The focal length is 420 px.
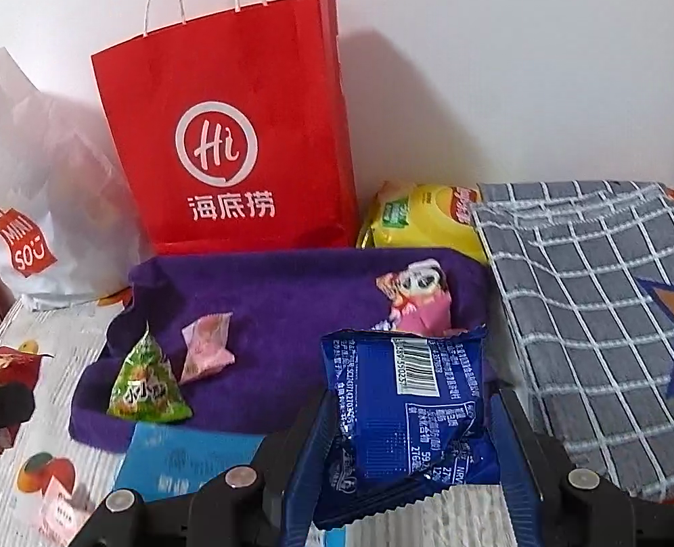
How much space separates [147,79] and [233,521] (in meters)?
0.370

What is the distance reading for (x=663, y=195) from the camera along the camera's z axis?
340mm

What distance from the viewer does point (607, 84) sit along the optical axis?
376mm

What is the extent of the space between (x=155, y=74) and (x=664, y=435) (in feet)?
1.648

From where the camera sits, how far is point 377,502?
0.093 metres

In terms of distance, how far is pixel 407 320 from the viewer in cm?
27.4

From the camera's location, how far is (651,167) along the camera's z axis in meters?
0.424

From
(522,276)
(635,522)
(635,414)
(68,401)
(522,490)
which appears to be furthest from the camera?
(68,401)

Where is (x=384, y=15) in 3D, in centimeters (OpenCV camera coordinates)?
(3.8, -27.1, 37.7)

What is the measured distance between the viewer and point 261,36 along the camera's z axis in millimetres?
288

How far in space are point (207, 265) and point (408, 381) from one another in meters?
0.361

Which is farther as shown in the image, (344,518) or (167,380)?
(167,380)

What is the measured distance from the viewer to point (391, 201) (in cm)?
43.9

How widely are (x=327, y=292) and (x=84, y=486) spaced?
0.295 meters

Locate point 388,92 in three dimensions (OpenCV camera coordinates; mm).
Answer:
(51, -201, 431)

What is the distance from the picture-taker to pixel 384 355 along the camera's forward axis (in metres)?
0.116

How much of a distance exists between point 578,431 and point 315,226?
0.288m

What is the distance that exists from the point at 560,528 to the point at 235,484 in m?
0.064

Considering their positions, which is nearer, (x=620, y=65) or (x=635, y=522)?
(x=635, y=522)

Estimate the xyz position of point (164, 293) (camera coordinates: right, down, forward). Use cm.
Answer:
(-18.8, 1.9, 42.5)

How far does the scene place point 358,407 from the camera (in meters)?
0.106

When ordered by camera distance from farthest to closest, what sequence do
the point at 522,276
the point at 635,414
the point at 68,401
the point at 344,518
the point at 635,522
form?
1. the point at 68,401
2. the point at 522,276
3. the point at 635,414
4. the point at 344,518
5. the point at 635,522

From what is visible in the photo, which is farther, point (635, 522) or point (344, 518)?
point (344, 518)
